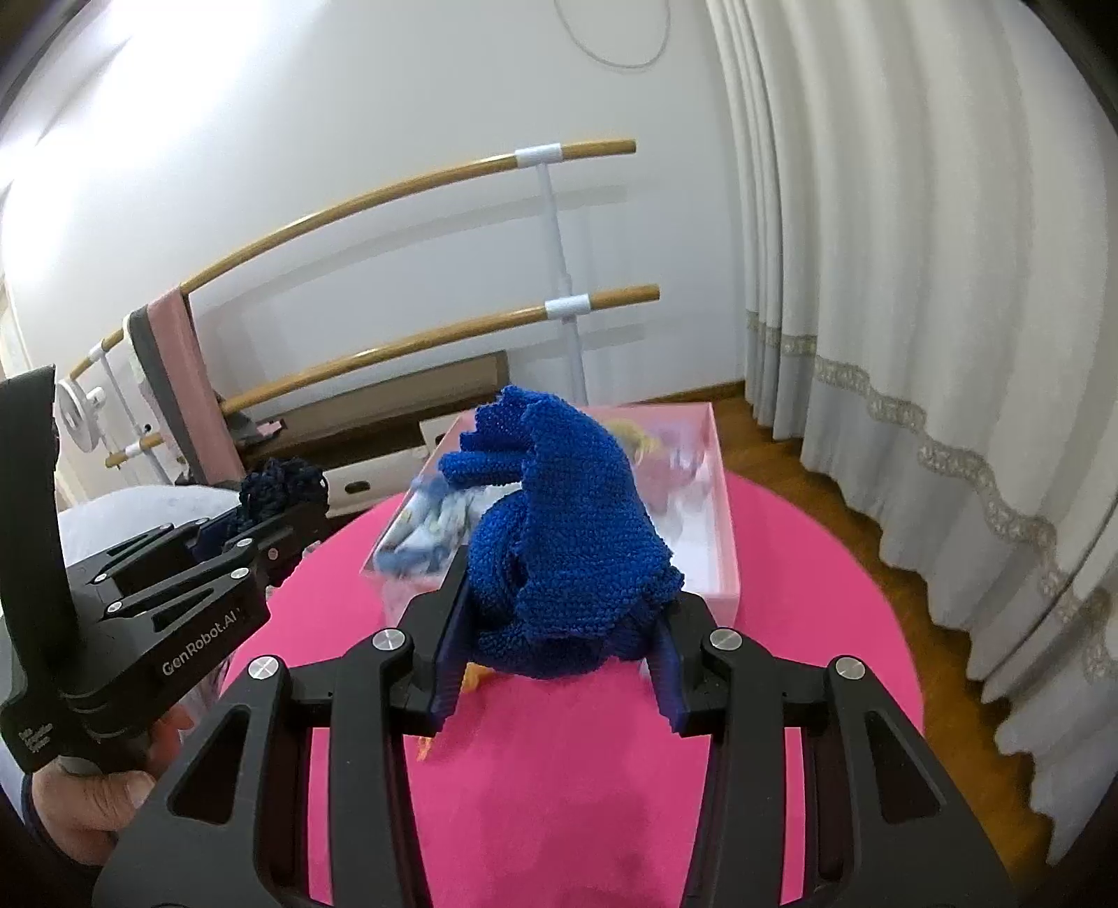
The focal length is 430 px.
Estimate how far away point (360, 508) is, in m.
1.524
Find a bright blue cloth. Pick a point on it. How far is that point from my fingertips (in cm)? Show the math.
Where the fingertips would meet: at (557, 571), depth ≈ 12.9 cm
Bright blue cloth: at (572, 575), depth ≈ 9.1 cm
Forward = object depth - fingertip depth = 9.1 - 12.9 = -3.8 cm
Right of the fingertips ≈ 0.3 cm
Down from the fingertips ≈ -1.0 cm
Distance = √(forward² + right² + down²) = √((-3.8)² + 0.3² + (-1.0)²) = 3.9 cm
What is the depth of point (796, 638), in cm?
25.2
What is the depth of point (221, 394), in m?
1.489
